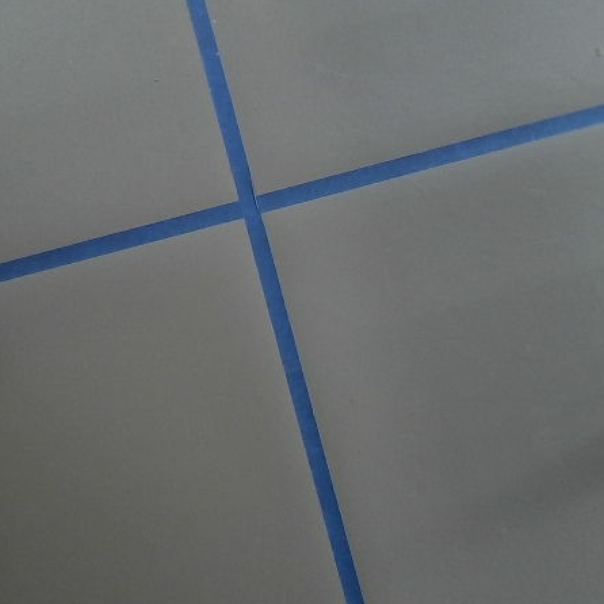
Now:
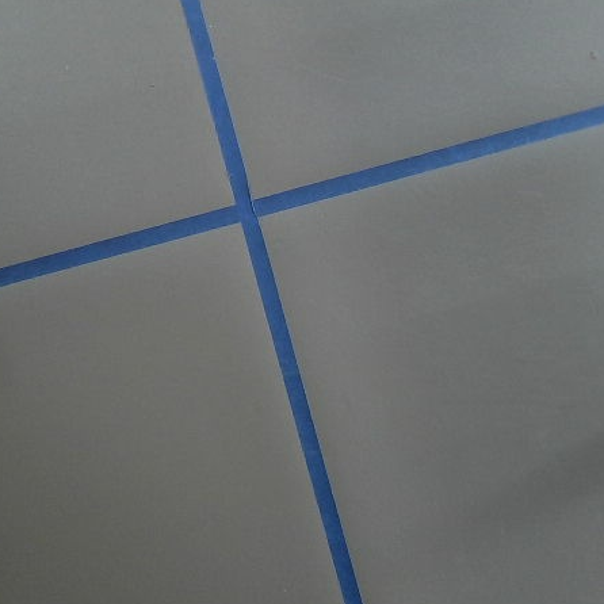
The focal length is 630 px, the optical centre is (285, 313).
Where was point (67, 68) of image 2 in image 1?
[69, 62]
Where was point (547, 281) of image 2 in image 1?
[551, 278]
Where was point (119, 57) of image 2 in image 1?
[123, 51]
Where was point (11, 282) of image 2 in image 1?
[12, 277]
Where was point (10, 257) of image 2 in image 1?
[11, 252]
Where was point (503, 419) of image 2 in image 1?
[505, 417]
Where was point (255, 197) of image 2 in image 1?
[258, 193]
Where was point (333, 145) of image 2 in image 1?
[337, 141]
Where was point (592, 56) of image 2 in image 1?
[597, 53]
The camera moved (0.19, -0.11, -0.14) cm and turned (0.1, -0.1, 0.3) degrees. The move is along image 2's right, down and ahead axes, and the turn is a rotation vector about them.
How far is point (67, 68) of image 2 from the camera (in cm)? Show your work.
Same point in image 1: (69, 62)
Lens distortion: small
With the camera's turn undone = (69, 62) rotated by (-0.1, 0.1, -0.3) degrees = (69, 65)
Parallax in y = 65 − 68 = -3 px, too small to triangulate
Depth by eye ≈ 34.2 cm
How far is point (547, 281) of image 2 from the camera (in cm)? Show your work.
Same point in image 1: (551, 278)
Lens distortion: small
With the camera's turn undone = (551, 278) rotated by (-0.1, 0.1, -0.3) degrees = (552, 278)
Parallax in x = 552 − 547 = 5 px, too small to triangulate
Depth by eye ≈ 34.9 cm
